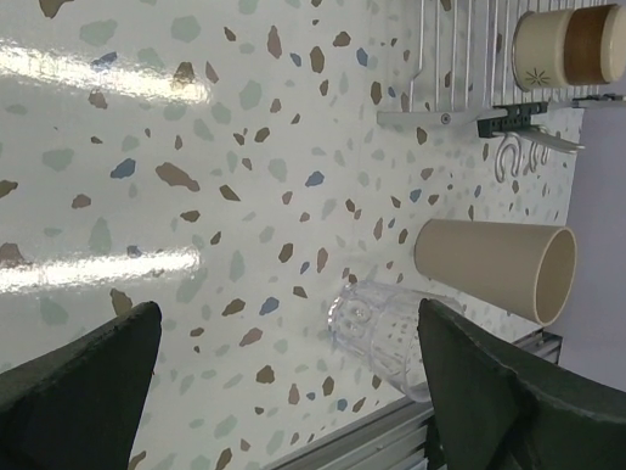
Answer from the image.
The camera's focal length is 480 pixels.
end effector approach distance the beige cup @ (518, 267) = 0.154 meters
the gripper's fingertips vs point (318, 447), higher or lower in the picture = Higher
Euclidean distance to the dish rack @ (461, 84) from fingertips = 0.408 meters
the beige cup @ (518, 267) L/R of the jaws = Right
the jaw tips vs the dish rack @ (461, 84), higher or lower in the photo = Lower
